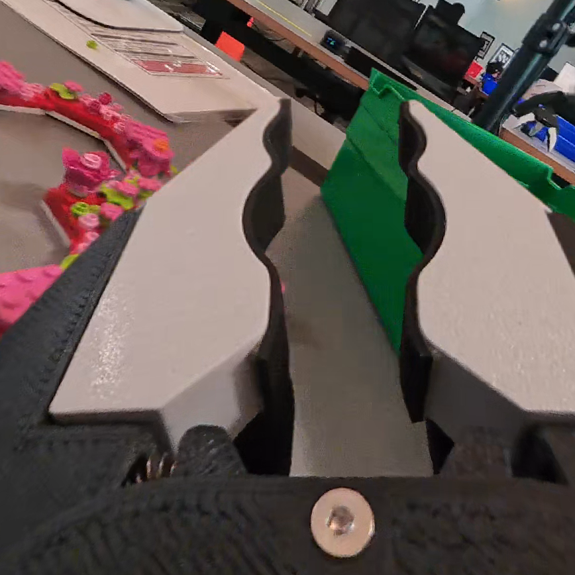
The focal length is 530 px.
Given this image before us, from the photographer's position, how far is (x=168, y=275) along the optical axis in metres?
0.087

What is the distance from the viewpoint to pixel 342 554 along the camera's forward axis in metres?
0.057

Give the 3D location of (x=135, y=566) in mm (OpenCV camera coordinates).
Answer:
(-13, 23, 57)

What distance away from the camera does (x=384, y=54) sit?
262.5 cm

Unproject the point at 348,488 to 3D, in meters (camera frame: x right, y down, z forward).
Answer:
(0.007, 0.018, 0.059)

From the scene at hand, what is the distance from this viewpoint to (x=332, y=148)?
0.515 m

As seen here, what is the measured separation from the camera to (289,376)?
0.242 meters

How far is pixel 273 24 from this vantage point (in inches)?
60.19

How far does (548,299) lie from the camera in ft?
0.252

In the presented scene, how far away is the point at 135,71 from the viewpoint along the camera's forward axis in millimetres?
400

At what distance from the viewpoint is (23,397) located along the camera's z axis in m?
0.075

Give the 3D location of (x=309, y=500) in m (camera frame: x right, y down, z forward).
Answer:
(0.003, 0.019, 0.059)
